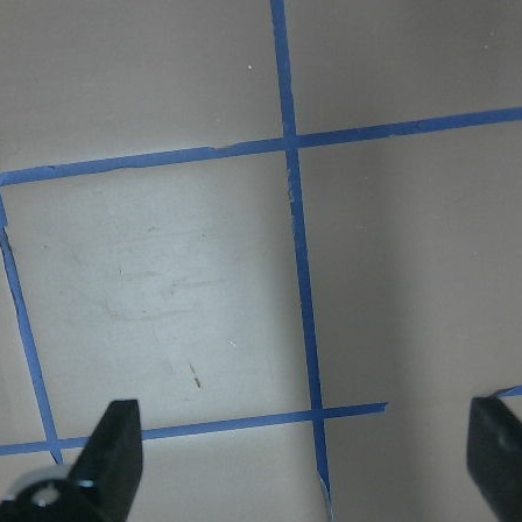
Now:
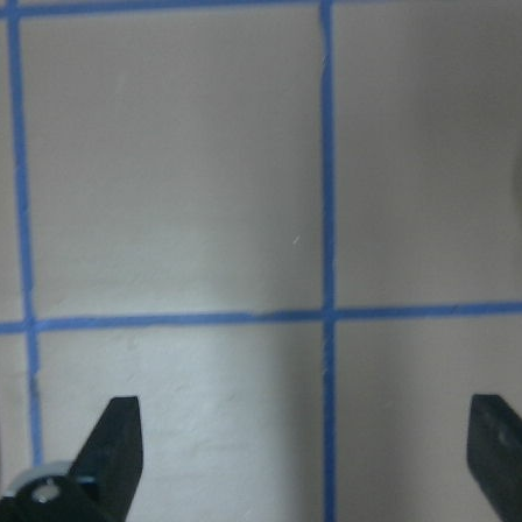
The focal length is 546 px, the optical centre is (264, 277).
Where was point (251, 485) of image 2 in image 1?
[230, 318]
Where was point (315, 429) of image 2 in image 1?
[286, 259]
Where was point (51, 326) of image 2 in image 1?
[12, 179]
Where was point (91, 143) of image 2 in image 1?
out of view
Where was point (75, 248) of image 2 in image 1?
[23, 94]
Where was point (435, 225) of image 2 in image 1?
[393, 36]
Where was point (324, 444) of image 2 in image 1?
[297, 273]
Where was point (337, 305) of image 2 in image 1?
[298, 132]
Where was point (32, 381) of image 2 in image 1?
[2, 237]
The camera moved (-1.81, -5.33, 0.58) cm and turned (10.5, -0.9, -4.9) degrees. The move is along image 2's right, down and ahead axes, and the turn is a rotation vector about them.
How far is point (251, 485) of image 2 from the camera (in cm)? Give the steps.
Same point in image 1: (230, 318)
Lens distortion: small
With the camera's turn undone = (230, 318) rotated by (-10.5, 0.9, 4.9) degrees = (230, 418)
Parallax in y = 418 - 485 = -67 px
Pixels from centre = 418 - 277 = 141 px
Depth = (focal length × move down - pixels from centre × move ahead) / parallax = (546 × (-5.33) - 141 × 0.58) / (-67) = (-2910.18 - 81.78) / (-67) = -2991.96 / (-67) = 44.7 cm
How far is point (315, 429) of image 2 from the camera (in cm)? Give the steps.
Same point in image 1: (286, 259)
Lens distortion: small
With the camera's turn undone = (286, 259) rotated by (-10.5, 0.9, 4.9) degrees = (292, 362)
Parallax in y = 362 - 429 = -67 px
Pixels from centre = 362 - 277 = 85 px
Depth = (focal length × move down - pixels from centre × move ahead) / parallax = (546 × (-5.33) - 85 × 0.58) / (-67) = (-2910.18 - 49.3) / (-67) = -2959.48 / (-67) = 44.2 cm
